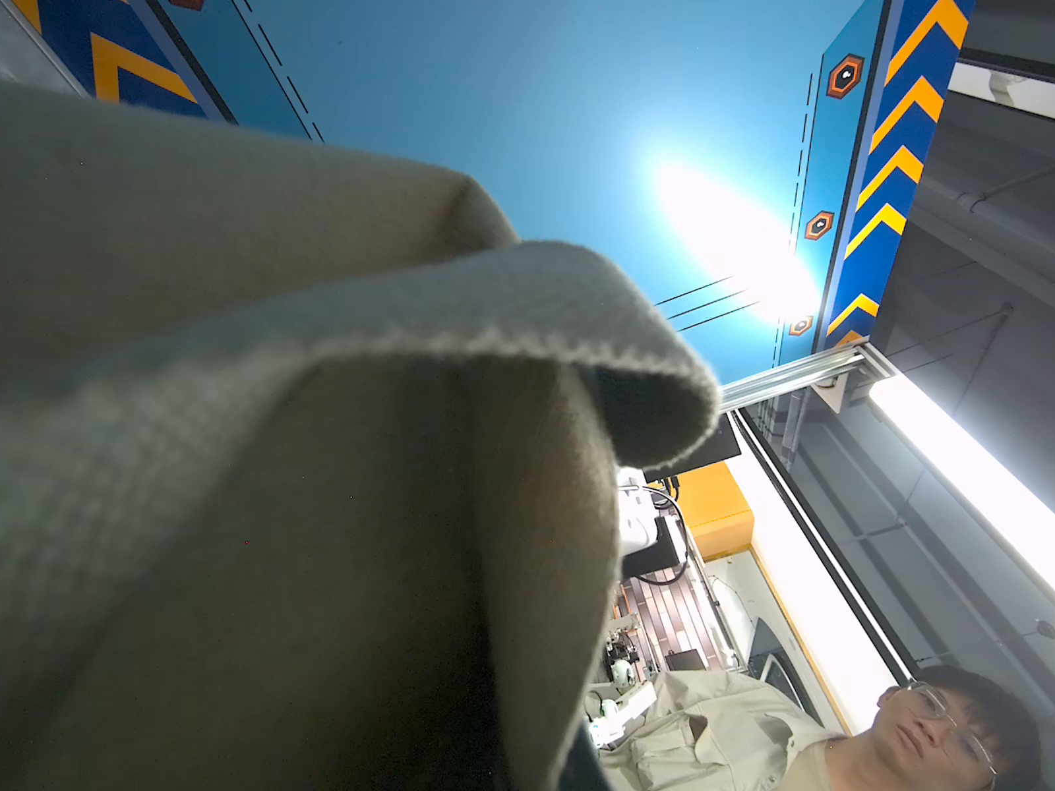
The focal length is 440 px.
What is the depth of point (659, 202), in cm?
62.2
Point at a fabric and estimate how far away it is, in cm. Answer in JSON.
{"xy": [721, 734], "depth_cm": 83.0}
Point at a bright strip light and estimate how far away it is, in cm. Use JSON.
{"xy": [980, 484], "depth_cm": 64.8}
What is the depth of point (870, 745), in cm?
74.9
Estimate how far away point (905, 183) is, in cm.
64.2
